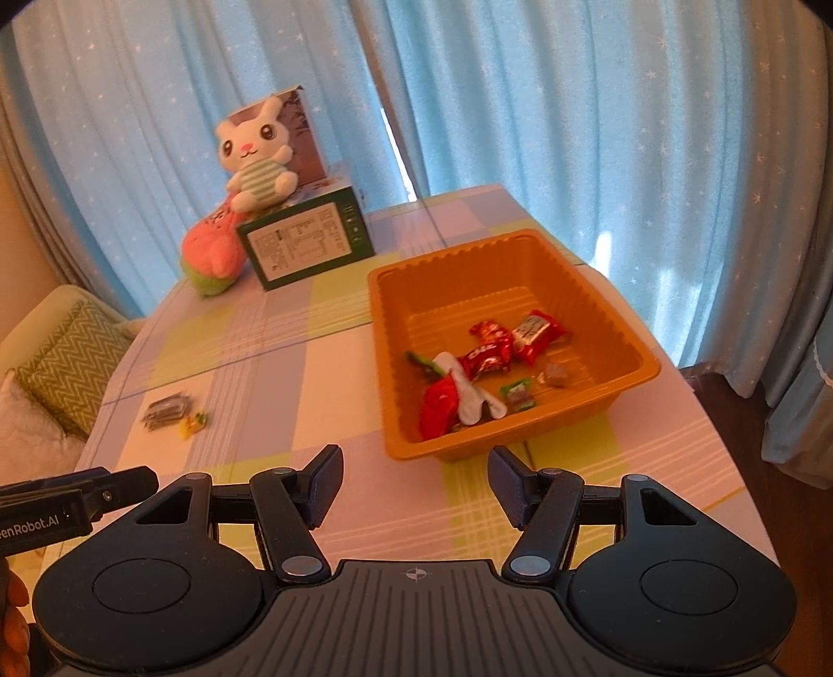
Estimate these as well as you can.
Which item is narrower across in real life, the orange basket at [426, 302] or the red candy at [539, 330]? Answer: the red candy
What displacement of the white rabbit plush at [255, 151], in camera-frame left/right, up/down and forward/back, would make it coincide with the red candy at [539, 330]? Answer: 0.37 metres to the right, 0.30 metres down and 0.15 metres back
When the red candy is moved over to the green box at [313, 234], does it end up farther from the camera or closer to it? Answer: farther
Locate the orange basket at [426, 302] first; is the white rabbit plush on its left or right side in the image? Answer: left
I need the red candy at the green box at [313, 234]. Do I move it left or right in the picture? Answer: left
In this photo, which way must the white rabbit plush travel vertically to reach the orange basket at [426, 302]: up or down? Answer: down
